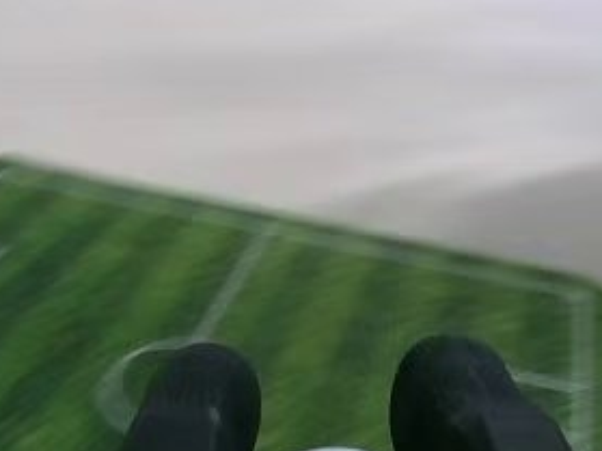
the spot at pixel (329, 165) depth (inches): 13.6
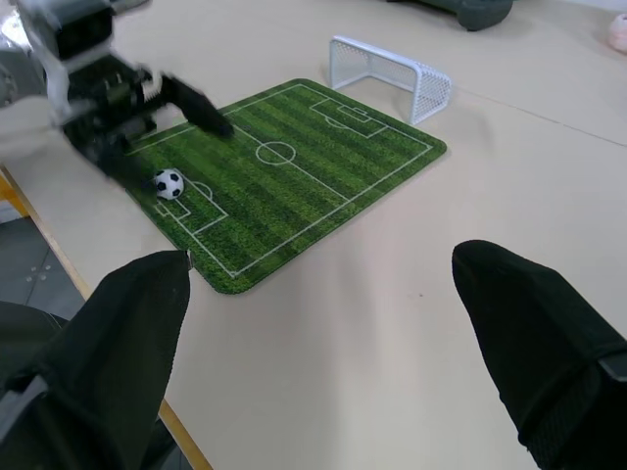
the spot at pixel (548, 130) depth (inches): 14.6
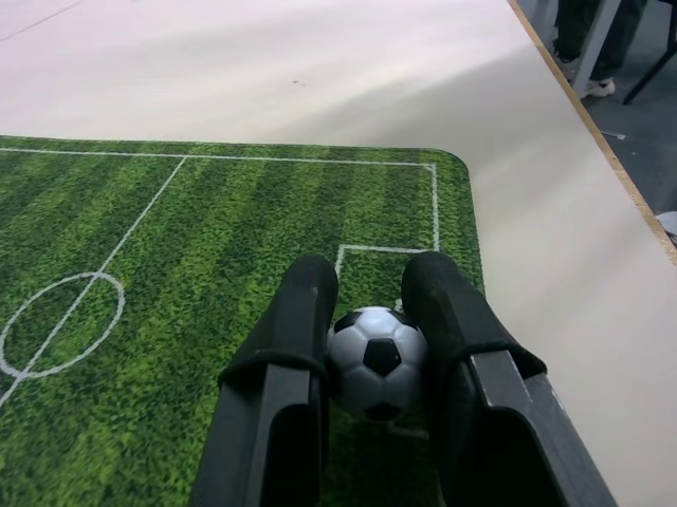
the spot at pixel (157, 268) depth (inches): 5.5
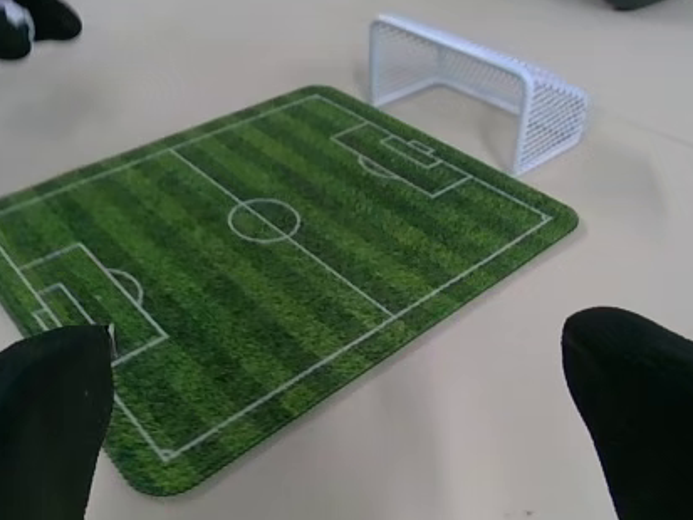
the spot at pixel (544, 514) depth (inches): 8.0
